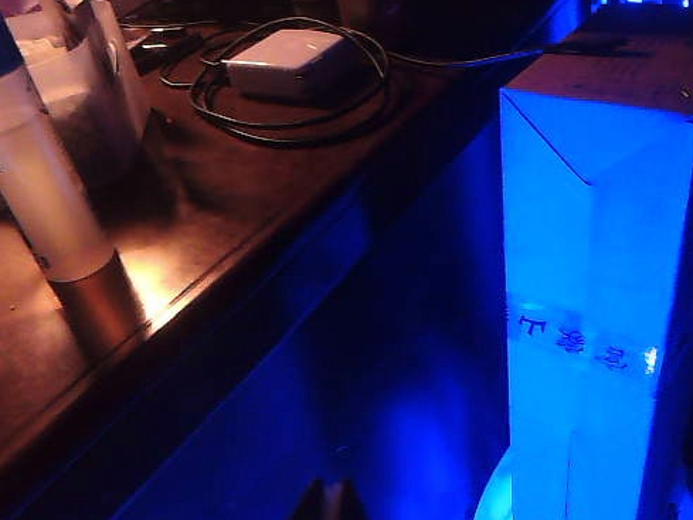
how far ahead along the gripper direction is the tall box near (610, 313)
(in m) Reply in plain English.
The forward offset of the tall box near (610, 313) from the gripper's fingertips along the gripper's axis is 0.283 m.
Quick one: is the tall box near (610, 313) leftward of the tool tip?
No.
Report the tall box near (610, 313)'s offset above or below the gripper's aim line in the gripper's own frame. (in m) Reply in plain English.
The TCP, moving up or down in the end effector's frame to center on the tall box near (610, 313), needs to go 0.186 m down.
